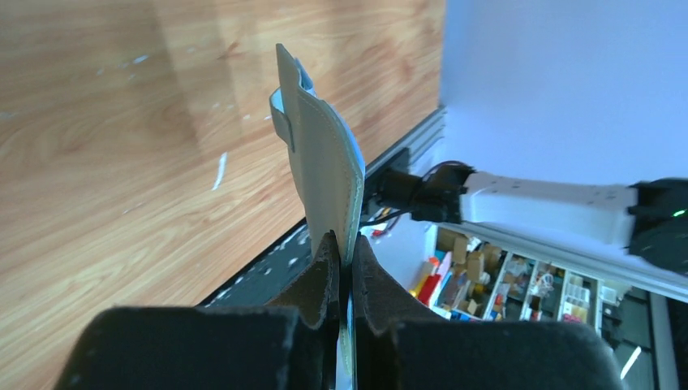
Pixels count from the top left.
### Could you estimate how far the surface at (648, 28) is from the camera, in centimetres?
54.8 centimetres.

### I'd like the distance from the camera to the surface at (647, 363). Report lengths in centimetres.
The camera is 371.9 centimetres from the surface at (647, 363).

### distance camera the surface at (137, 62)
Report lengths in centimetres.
Approximately 22.7 centimetres.

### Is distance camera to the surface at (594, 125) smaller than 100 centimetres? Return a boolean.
true

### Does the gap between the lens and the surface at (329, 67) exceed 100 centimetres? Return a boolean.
false

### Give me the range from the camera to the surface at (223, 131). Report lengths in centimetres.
About 29.9 centimetres.

